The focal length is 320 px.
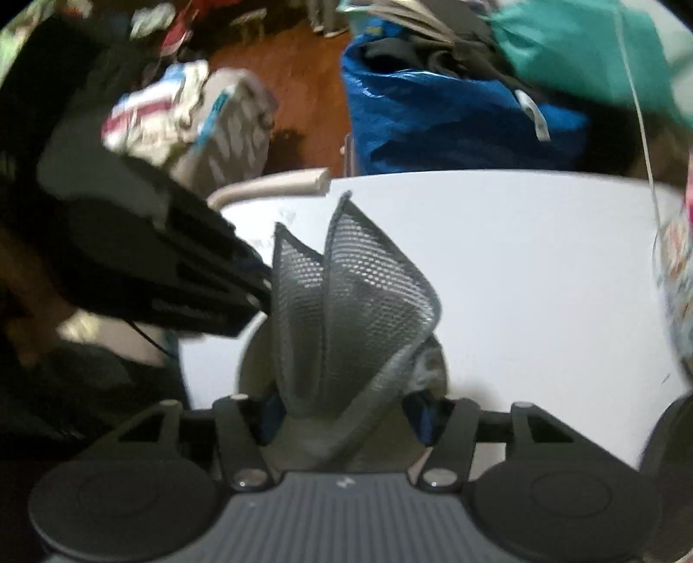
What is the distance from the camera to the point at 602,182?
265mm

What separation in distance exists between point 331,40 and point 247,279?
8.521 feet

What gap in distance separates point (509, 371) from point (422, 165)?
32.1 centimetres

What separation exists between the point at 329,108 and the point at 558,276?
5.208 feet

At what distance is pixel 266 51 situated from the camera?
74.98 inches

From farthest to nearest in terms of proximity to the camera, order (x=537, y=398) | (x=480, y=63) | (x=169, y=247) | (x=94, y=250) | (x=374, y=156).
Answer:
(x=374, y=156), (x=480, y=63), (x=537, y=398), (x=169, y=247), (x=94, y=250)

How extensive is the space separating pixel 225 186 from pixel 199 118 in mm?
240

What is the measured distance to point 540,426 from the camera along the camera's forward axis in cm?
7.1

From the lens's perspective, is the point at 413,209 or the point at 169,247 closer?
the point at 169,247

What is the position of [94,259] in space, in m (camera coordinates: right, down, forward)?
(-0.070, -0.012, 0.068)

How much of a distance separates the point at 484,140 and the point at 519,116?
0.208 ft

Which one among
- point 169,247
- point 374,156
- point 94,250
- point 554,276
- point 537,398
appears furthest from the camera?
point 374,156

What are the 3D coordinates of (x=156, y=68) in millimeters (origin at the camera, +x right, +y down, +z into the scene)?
(-1680, -2069, 1876)

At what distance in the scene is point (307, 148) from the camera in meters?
1.35

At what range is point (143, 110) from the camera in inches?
27.98

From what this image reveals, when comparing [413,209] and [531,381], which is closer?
[531,381]

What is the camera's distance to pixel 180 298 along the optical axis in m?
0.10

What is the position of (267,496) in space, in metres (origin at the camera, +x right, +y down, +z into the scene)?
(-0.014, 0.033, 0.048)

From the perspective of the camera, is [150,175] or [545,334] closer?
[150,175]

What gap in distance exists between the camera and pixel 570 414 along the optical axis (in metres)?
0.19

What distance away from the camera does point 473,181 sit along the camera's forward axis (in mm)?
281

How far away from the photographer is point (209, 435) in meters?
0.08

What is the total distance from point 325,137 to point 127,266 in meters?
1.49
